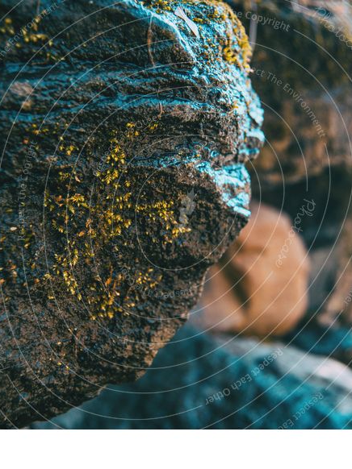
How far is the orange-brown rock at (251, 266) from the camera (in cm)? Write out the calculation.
Edge pixels: (271, 207), (221, 333)
Physical size ≈ 28.4 cm
Apparent size = √((271 - 221)² + (333 - 207)²) = 136 px
Focal length ≈ 760 px
Distance from the camera = focal length · physical size / apparent size = 760 · 28.4 / 136 = 158.7 cm
